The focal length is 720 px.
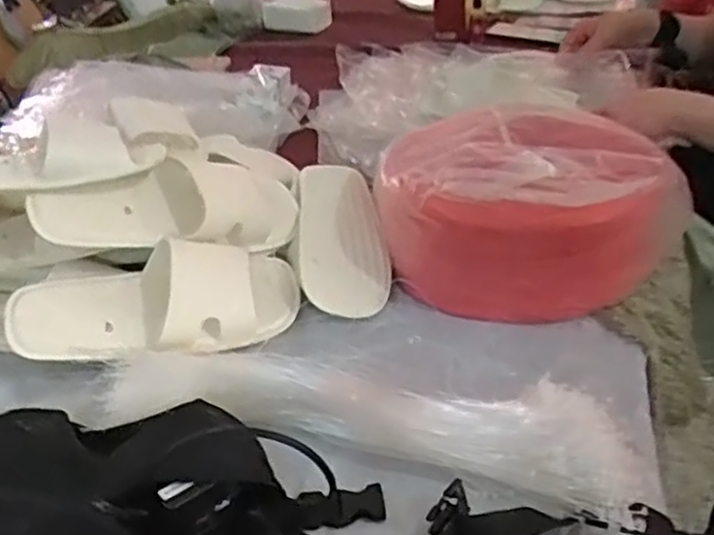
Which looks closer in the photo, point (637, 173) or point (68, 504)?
point (68, 504)

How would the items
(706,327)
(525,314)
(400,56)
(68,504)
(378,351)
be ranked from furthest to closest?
(400,56) > (706,327) > (525,314) > (378,351) > (68,504)

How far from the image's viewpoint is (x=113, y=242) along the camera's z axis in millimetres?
726

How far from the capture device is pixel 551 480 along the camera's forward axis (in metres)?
0.516

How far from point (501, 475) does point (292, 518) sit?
0.513 ft

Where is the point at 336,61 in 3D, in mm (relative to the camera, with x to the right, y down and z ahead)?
(-40, -392, 1373)

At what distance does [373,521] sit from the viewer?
0.527 metres

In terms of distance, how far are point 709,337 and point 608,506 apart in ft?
1.900

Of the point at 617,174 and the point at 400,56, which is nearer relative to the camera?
the point at 617,174

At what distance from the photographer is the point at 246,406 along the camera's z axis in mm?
598

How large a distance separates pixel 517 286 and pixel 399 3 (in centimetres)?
137.1

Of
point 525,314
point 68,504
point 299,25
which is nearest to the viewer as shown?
point 68,504

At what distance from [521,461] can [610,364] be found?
183 millimetres

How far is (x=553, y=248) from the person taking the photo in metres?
0.688

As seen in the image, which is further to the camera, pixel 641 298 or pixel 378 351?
pixel 641 298

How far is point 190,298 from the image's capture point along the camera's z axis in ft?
2.295

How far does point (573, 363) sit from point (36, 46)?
1.654m

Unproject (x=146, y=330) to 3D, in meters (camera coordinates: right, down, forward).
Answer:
(-0.202, 0.060, 0.692)

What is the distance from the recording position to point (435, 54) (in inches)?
50.95

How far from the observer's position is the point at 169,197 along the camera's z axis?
2.500ft

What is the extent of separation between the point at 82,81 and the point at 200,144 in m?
0.635

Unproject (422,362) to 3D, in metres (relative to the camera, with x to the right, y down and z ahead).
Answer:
(0.058, 0.085, 0.643)

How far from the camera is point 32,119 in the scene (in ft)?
4.103
